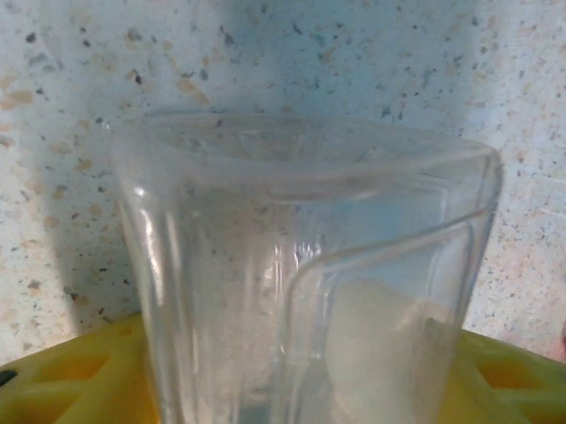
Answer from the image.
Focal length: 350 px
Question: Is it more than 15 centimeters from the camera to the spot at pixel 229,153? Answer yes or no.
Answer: No

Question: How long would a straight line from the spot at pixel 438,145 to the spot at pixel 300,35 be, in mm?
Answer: 67 millimeters

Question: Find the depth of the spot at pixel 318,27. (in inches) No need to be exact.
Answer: 3 inches

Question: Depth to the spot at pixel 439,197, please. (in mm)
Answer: 135 millimeters

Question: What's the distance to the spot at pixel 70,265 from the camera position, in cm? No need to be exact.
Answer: 8 centimeters

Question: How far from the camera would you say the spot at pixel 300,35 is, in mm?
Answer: 86 millimeters

